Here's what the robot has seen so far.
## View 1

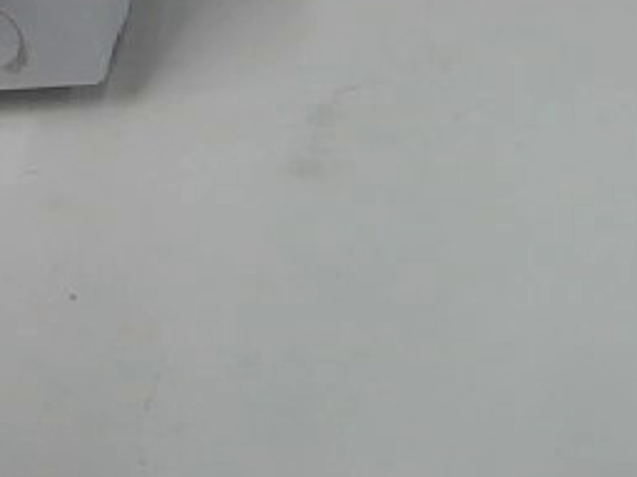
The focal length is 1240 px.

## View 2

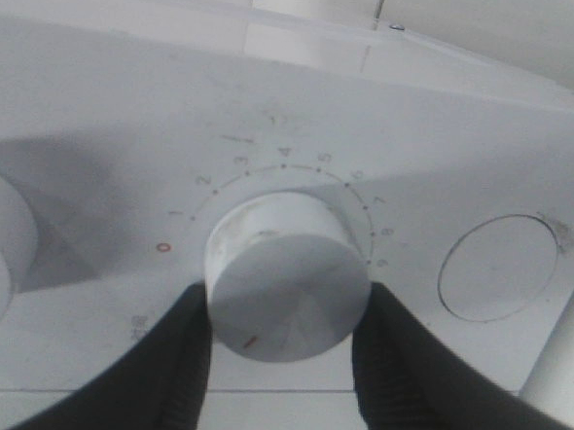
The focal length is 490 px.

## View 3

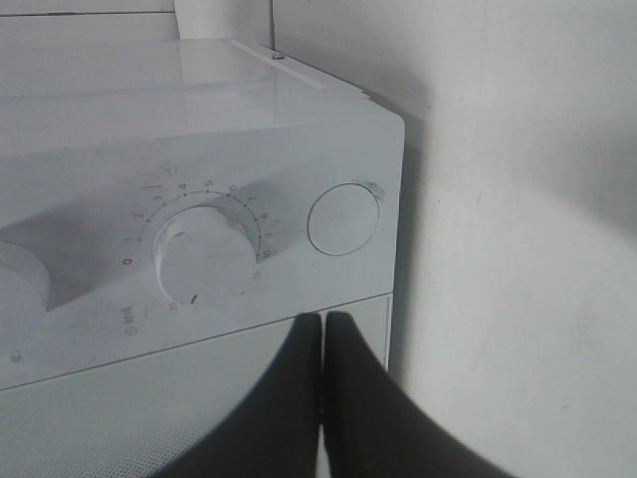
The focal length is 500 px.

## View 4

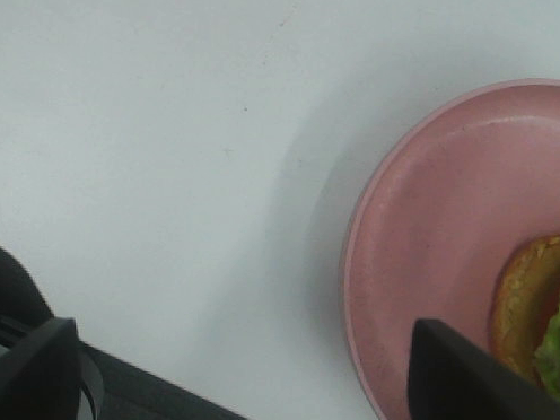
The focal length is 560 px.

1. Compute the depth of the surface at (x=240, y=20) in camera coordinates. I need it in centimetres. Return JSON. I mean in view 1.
{"result_cm": 57.6}
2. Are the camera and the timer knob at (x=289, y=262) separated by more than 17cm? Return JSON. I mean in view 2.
{"result": false}
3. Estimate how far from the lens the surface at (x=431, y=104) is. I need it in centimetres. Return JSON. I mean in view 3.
{"result_cm": 22.5}
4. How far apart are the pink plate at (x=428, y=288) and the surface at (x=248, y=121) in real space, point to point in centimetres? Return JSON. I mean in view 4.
{"result_cm": 12.6}
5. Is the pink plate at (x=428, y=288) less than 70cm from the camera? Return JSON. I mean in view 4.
{"result": true}
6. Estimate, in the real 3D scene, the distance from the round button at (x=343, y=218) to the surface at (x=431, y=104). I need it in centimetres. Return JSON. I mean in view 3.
{"result_cm": 6.5}
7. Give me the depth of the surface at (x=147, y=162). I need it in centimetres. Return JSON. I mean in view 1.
{"result_cm": 52.0}
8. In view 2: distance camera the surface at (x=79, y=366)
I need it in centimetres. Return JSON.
{"result_cm": 12.7}
